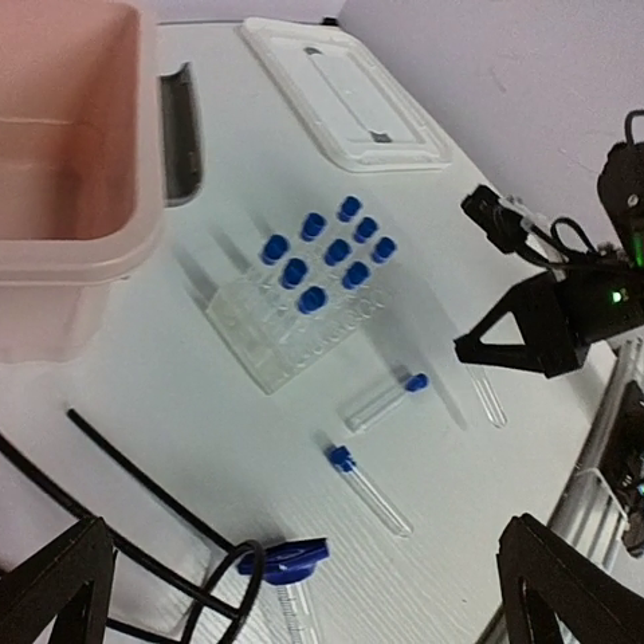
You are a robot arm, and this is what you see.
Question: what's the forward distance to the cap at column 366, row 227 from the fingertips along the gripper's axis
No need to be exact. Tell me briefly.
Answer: The cap at column 366, row 227: 24 cm.

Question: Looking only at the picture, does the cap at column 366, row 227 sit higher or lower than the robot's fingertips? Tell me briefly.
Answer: In the picture, the cap at column 366, row 227 appears higher than the robot's fingertips.

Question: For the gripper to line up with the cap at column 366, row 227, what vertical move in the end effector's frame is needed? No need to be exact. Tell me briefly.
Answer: Moving 1 cm up aligns it.

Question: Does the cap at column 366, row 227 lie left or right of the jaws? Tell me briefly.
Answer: Right, judging by the image.

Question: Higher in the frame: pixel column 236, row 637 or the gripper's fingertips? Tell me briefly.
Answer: In the frame, the gripper's fingertips appear higher than pixel column 236, row 637.

